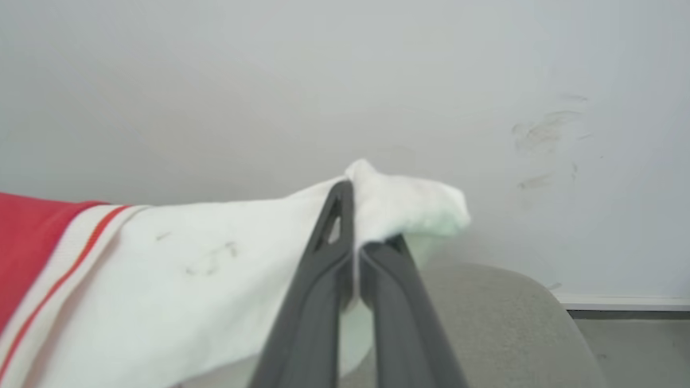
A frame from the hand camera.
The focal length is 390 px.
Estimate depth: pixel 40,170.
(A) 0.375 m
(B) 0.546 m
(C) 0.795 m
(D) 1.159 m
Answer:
B
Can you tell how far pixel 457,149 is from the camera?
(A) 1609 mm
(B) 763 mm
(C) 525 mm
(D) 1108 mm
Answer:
C
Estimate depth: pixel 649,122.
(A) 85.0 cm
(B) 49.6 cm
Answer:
B
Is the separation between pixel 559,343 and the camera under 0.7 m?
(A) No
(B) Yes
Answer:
B
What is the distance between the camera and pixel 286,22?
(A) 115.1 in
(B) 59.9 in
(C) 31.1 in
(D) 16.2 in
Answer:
D
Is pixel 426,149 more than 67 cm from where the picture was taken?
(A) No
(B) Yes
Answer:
A
